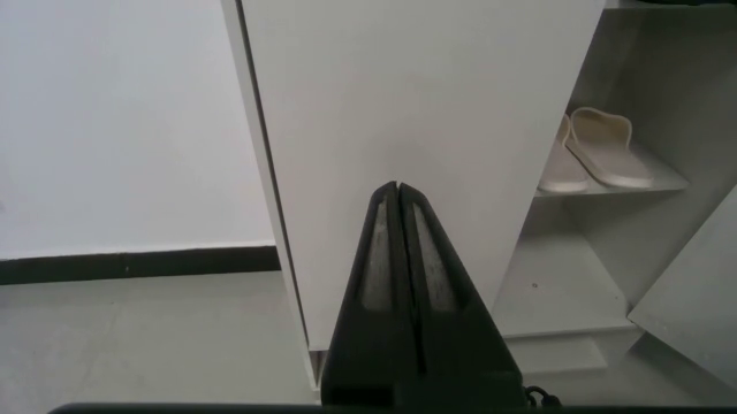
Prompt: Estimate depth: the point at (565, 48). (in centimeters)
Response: 22.4 cm

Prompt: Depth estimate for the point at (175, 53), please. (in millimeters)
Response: 437 mm

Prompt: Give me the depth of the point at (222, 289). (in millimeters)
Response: 648 mm

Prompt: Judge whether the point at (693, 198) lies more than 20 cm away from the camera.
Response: Yes

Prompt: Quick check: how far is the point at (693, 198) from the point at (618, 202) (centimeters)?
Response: 11.0 cm

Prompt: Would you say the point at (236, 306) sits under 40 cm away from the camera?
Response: No

